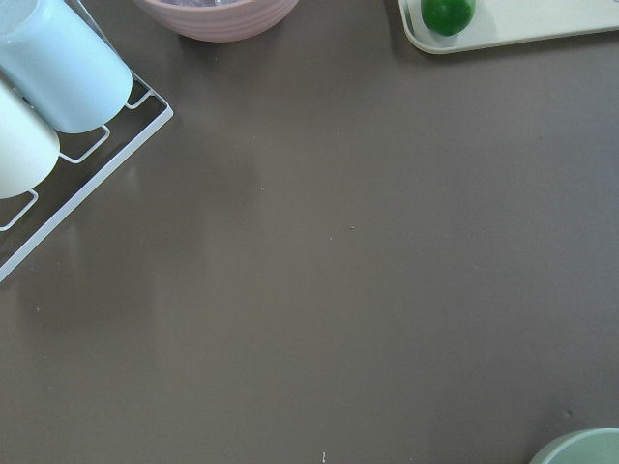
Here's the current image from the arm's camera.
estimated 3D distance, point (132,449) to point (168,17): 35.2 cm
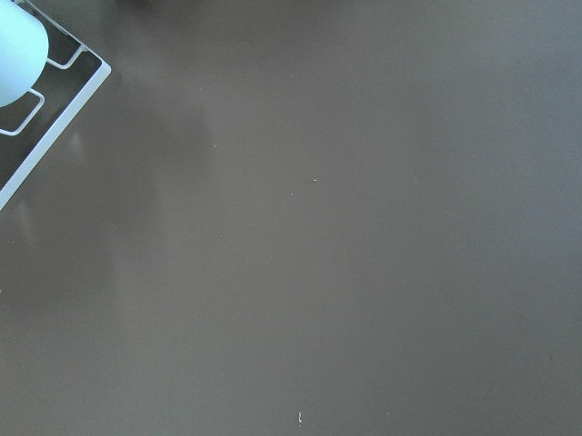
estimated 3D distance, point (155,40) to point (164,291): 21.9 cm
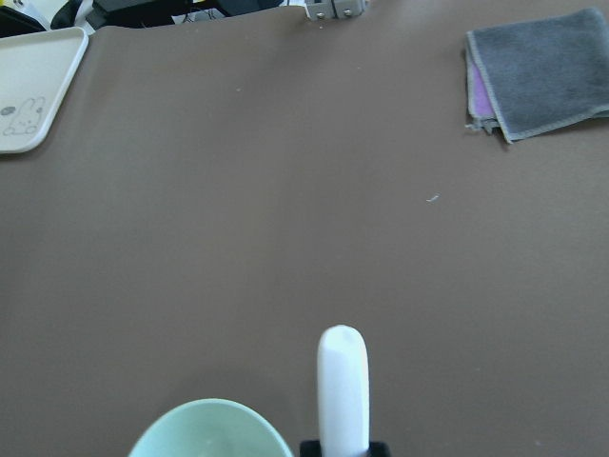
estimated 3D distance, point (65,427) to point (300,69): 42.9 cm
